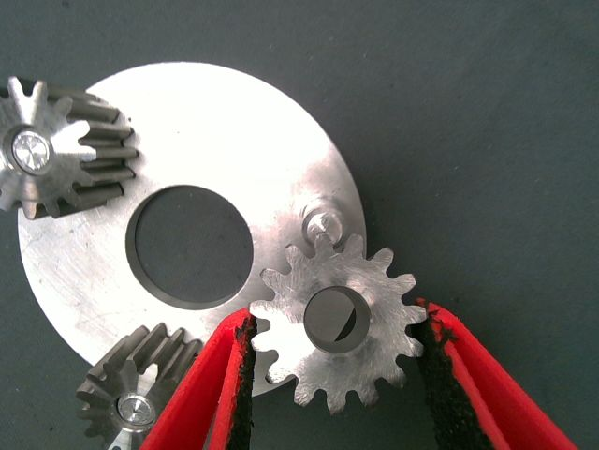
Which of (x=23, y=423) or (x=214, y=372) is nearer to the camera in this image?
(x=214, y=372)

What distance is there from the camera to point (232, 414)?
6.4cm

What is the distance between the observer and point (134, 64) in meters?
0.134

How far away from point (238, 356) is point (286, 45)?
0.109 m

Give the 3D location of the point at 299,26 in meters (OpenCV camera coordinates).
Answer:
(-0.002, -0.071, 0.131)

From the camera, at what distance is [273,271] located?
8.4 cm

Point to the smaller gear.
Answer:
(340,322)

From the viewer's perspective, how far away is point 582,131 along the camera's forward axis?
5.32 inches

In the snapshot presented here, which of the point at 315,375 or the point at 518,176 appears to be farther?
the point at 518,176

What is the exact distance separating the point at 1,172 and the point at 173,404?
94 millimetres

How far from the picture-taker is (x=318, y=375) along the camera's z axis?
3.16 inches

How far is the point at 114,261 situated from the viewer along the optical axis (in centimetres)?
14.1

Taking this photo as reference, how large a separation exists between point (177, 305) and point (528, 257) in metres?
0.143

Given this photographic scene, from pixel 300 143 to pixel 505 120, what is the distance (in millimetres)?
78

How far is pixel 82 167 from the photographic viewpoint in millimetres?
108

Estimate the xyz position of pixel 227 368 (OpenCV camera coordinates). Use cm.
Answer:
(-1.6, 3.1, 7.5)

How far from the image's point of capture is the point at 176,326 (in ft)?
0.473

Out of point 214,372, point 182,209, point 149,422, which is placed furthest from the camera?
point 182,209
